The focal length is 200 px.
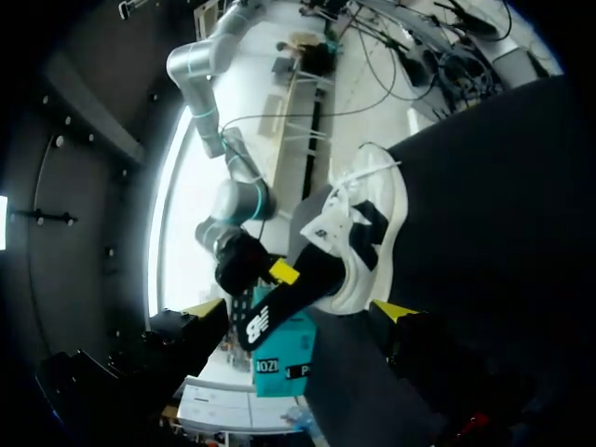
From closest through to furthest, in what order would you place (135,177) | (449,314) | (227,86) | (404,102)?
(449,314)
(404,102)
(135,177)
(227,86)

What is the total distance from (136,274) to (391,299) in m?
3.51

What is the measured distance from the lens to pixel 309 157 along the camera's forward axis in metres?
3.44

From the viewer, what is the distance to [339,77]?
268.7 cm

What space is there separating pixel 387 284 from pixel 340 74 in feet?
12.41

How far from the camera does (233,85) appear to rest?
310.6cm

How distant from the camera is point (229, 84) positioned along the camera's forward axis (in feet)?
10.12

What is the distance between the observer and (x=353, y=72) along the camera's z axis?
217.2 centimetres

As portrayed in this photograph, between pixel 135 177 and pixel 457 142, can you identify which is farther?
pixel 135 177

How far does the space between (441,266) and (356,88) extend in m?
2.79

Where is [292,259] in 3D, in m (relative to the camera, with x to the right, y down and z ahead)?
(-0.027, 0.142, 0.895)

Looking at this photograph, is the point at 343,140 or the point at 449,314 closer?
the point at 449,314

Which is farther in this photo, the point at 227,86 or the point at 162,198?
the point at 227,86

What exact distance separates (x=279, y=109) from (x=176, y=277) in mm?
3650

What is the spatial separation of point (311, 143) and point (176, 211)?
8.912ft

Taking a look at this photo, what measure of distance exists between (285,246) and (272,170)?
1247mm

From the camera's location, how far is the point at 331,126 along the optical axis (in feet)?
9.32

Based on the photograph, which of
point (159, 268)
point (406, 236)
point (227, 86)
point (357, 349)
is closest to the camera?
point (406, 236)

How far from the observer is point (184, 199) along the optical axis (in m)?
2.90

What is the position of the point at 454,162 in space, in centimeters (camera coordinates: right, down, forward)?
(19.4, -8.2, 17.7)

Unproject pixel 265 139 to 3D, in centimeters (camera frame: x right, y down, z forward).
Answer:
(-60.0, -163.0, 330.5)

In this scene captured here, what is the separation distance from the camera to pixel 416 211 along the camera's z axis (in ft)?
0.80

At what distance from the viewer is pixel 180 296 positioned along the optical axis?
2.83 m
